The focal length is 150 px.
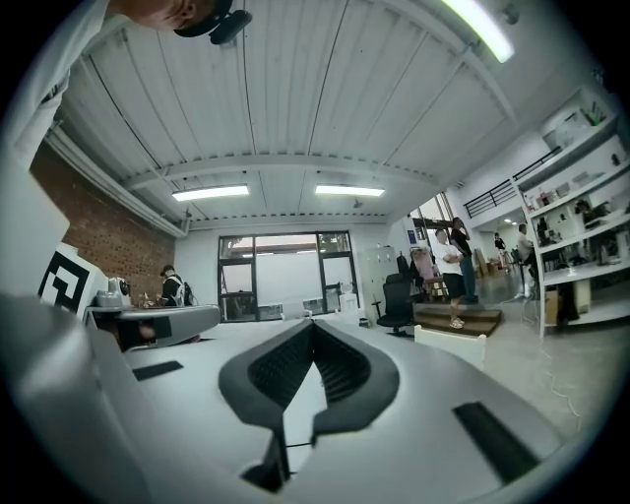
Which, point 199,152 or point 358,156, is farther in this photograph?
point 358,156

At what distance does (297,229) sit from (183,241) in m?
3.11

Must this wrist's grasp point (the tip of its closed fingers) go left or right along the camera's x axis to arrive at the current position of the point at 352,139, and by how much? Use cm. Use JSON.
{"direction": "right", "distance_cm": 51.6}

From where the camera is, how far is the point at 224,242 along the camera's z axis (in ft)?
11.69

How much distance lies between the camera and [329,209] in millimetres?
3615

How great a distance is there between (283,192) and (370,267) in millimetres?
2517

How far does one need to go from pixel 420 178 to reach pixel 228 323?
5.18 meters

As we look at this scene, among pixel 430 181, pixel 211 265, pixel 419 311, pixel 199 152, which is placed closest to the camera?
pixel 199 152

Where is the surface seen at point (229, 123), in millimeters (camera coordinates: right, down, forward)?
(-959, -1415, 1245)

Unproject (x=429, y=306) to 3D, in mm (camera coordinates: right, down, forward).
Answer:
(2675, 1353, 2830)

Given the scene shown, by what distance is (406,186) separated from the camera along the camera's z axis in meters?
2.78

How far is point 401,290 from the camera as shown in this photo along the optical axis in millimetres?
2287

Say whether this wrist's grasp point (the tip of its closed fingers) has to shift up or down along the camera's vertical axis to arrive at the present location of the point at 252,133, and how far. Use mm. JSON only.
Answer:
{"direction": "up", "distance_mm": 1438}

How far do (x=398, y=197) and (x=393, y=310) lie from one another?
2.60 meters

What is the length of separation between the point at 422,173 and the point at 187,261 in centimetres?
569.0

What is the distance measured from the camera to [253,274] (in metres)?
3.51

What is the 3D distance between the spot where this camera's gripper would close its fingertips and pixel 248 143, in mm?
2190

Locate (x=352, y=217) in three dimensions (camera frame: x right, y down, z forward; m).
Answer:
(1.065, -0.884, 4.038)

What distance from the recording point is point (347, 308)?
9.972 feet

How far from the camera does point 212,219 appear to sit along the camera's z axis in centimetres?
325.1

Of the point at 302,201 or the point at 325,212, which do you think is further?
the point at 325,212

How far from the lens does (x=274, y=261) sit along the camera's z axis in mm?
3722

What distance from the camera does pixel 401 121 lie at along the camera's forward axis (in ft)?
4.51

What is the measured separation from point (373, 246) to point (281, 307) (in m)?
3.00

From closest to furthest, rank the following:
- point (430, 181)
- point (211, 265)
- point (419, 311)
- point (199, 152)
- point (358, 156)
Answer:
1. point (199, 152)
2. point (358, 156)
3. point (430, 181)
4. point (419, 311)
5. point (211, 265)

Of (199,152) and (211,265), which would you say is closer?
(199,152)

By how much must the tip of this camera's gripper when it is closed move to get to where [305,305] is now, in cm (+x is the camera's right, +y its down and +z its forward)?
(-22.4, 138.5, 349.3)
